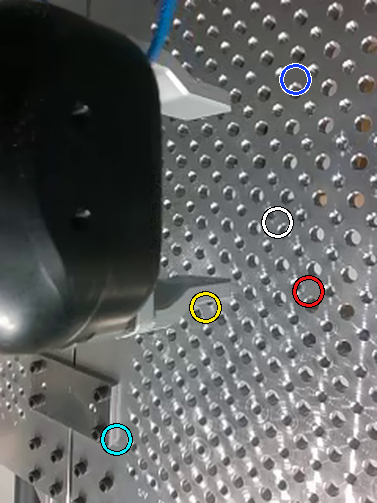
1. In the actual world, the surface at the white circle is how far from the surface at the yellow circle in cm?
7.6 cm
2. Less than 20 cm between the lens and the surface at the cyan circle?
Nope
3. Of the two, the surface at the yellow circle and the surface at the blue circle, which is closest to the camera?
The surface at the blue circle
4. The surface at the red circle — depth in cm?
26.7 cm
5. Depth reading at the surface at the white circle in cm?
27.6 cm
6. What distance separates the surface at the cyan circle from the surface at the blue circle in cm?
28.6 cm
